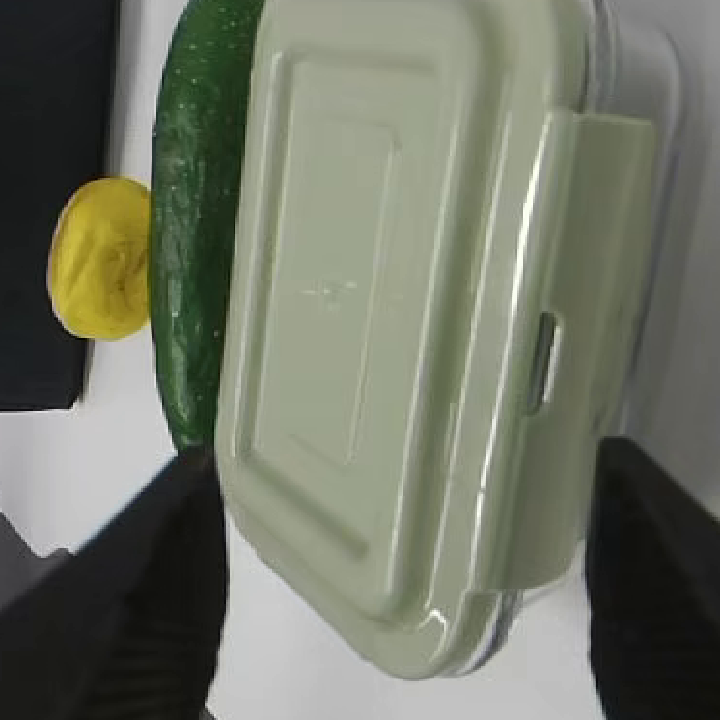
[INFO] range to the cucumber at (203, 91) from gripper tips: 8.2 inches
